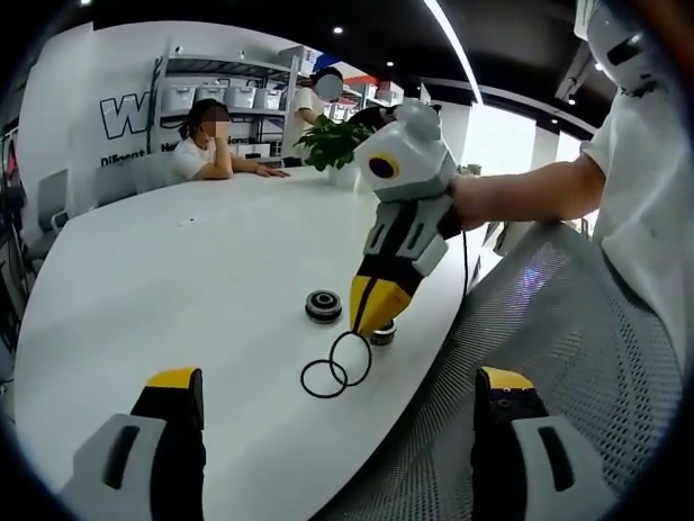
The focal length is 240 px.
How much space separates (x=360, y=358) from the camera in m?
0.229

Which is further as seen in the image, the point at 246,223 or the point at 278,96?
the point at 278,96

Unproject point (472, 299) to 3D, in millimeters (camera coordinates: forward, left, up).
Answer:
(334, -198, -61)

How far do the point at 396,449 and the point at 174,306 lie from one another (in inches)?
11.74

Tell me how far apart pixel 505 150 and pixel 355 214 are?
553.0cm

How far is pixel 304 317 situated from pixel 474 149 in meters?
5.827

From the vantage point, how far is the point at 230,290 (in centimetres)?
29.4

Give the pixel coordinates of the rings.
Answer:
[335, 374]

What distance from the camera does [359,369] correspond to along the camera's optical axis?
0.712ft

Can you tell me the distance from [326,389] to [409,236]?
152 millimetres

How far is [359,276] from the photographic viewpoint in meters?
0.205

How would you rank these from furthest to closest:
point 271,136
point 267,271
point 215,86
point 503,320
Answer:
point 271,136, point 215,86, point 267,271, point 503,320

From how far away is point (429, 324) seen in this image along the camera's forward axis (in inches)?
11.28

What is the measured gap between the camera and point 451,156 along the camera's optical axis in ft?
0.601

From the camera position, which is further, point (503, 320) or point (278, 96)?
point (278, 96)

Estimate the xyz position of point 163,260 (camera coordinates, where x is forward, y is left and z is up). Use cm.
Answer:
(33.0, 32.4, 0.1)

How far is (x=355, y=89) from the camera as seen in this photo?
3.237 metres

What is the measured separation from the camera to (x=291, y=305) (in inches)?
11.36
